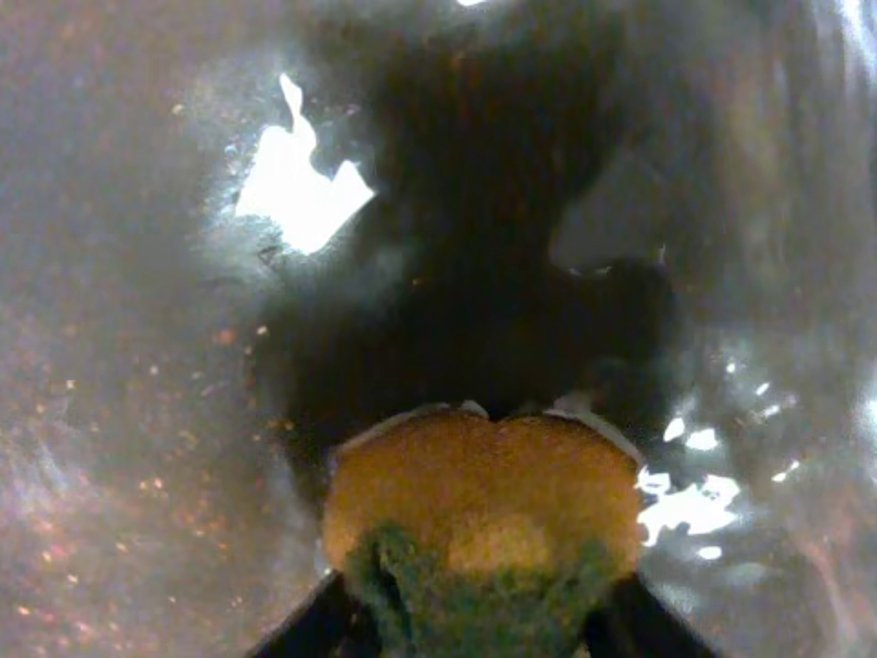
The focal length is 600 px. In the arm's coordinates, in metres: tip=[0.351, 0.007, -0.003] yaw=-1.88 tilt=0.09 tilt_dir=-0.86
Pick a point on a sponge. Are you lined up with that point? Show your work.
Sponge: pixel (461, 492)
Where the gripper would land: (483, 543)
Offset right in the image ≈ -0.004 m
Offset up in the image ≈ 0.018 m
Image right, in the arm's axes = (cos(yaw), sin(yaw)) = (cos(-1.88), sin(-1.88)) = (-0.304, -0.953)
Image up, in the arm's axes = (-sin(yaw), cos(yaw)) = (0.953, -0.304)
Move = offset right * image right + offset up * image up = -0.004 * (-0.304, -0.953) + 0.018 * (0.953, -0.304) = (0.018, -0.002) m
Goal = tip + move = (0.351, 0.007) + (0.018, -0.002) = (0.369, 0.005) m
Length of the move = sqrt(0.018^2 + (-0.002)^2) = 0.018 m
Lined up (within 0.02 m)? 0.018 < 0.02, so yes
